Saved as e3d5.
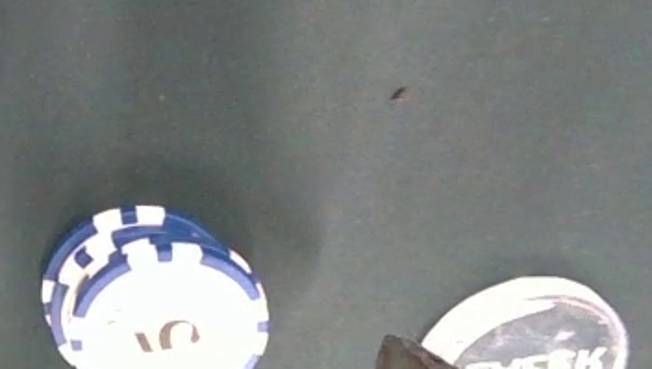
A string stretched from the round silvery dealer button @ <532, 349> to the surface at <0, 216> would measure 12.5 cm.
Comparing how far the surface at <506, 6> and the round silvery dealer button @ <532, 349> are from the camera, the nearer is the surface at <506, 6>.
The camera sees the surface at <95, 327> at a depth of 15.0 cm.
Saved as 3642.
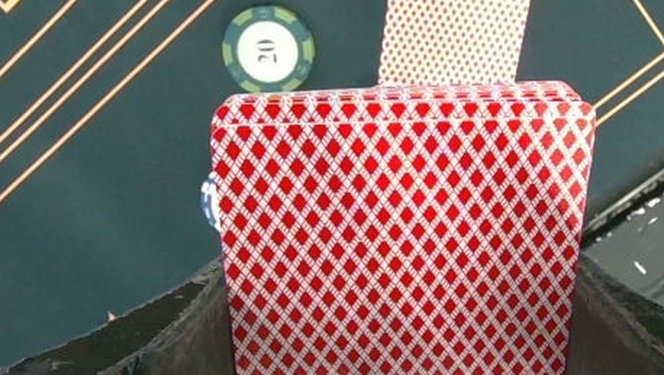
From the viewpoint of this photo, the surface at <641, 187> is 30.0 cm away.
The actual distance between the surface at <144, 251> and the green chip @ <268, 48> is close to 12.6 cm.
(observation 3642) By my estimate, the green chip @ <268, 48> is 28.5 cm from the camera.
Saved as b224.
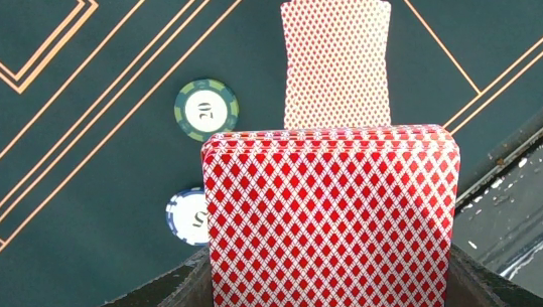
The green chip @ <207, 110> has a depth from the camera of 29.5 cm.
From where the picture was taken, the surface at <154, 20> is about 29.3 cm away.
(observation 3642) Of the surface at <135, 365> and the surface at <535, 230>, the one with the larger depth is the surface at <535, 230>.
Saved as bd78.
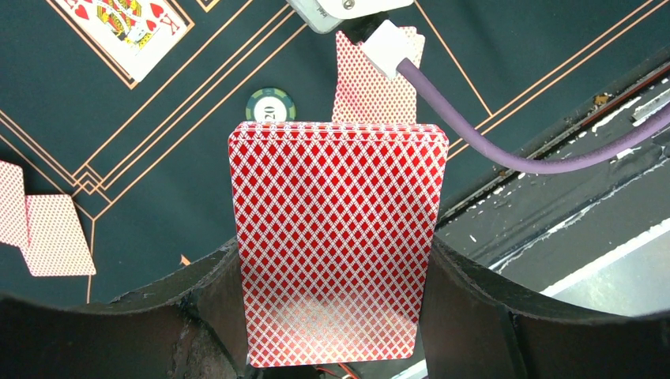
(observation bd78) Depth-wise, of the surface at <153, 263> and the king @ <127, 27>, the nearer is the king @ <127, 27>.
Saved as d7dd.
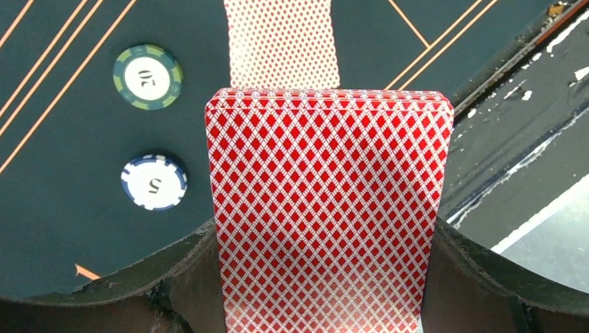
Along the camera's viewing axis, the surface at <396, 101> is 9.5 cm out.
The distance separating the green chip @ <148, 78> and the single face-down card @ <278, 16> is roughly 9.0 cm.
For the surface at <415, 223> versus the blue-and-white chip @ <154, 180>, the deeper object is the blue-and-white chip @ <154, 180>.
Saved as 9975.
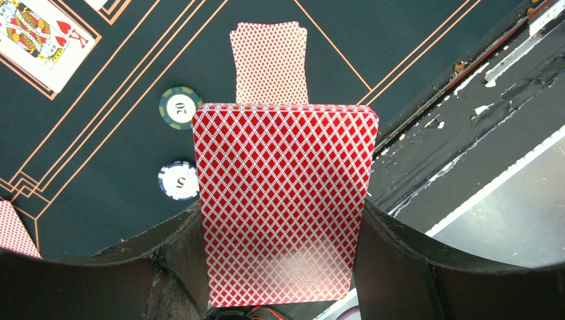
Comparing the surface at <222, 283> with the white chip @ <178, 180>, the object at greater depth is the white chip @ <178, 180>.
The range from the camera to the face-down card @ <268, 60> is 26.7 cm.
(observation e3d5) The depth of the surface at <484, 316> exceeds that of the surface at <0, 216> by 4.1 cm.
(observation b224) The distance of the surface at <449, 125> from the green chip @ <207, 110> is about 16.4 cm.
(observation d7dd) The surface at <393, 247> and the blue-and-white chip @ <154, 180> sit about 20.6 cm from each other.
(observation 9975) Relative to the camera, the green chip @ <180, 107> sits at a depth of 26.8 cm.
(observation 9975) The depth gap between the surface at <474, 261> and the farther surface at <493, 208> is 27.2 cm.
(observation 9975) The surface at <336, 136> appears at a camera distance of 10.0 cm.
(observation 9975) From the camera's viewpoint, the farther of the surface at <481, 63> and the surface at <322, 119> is the surface at <481, 63>.
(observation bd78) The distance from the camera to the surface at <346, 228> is 10.6 cm.
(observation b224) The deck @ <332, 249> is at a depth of 10.7 cm.
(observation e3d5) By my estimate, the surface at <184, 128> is 15.2 cm from the camera.
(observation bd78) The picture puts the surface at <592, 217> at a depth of 30.9 cm.
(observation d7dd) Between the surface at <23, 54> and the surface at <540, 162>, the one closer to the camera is the surface at <23, 54>.
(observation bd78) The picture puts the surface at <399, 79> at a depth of 27.5 cm.
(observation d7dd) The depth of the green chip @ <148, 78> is 25.0 cm.
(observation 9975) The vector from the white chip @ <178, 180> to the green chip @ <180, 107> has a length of 7.2 cm.
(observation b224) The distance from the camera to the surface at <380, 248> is 10.7 cm.
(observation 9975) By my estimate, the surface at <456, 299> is 5.6 cm from the camera.
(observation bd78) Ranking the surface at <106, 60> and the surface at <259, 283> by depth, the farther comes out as the surface at <106, 60>.
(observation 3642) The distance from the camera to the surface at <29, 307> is 35.4 cm.
